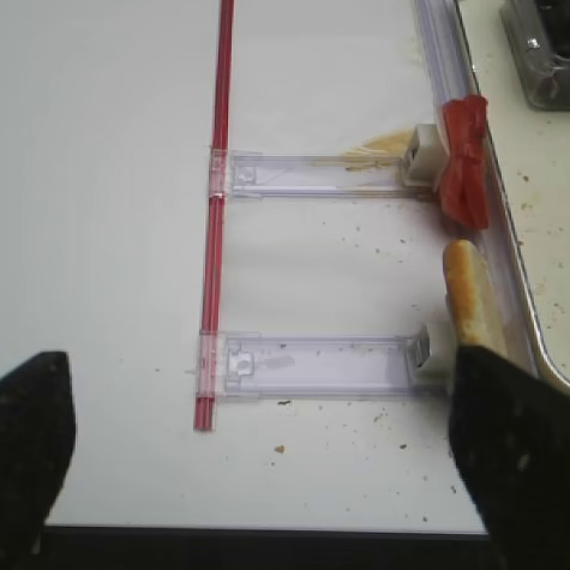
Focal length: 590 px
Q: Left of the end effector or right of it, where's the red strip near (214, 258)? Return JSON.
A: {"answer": "left"}
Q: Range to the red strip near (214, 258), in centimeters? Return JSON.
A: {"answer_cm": 37.6}
